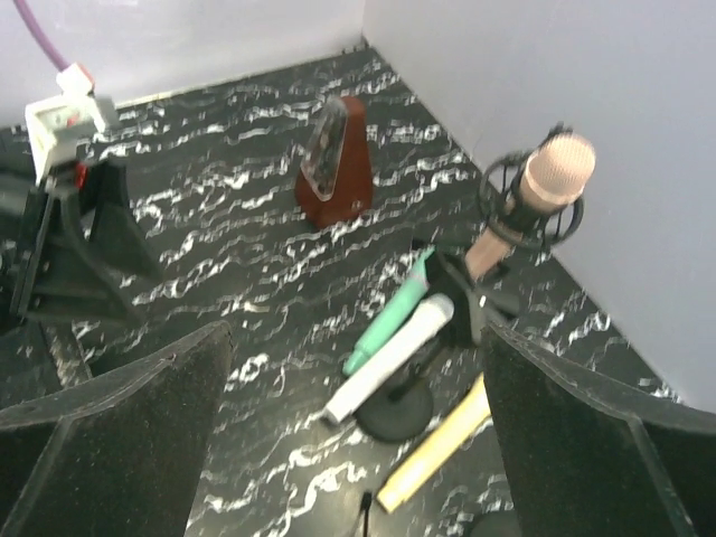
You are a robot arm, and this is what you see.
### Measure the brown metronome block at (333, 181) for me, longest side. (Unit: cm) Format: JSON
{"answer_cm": 18.1}

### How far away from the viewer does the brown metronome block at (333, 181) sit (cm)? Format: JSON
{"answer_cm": 63.0}

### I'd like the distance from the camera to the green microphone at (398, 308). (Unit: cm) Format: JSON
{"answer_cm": 61.4}

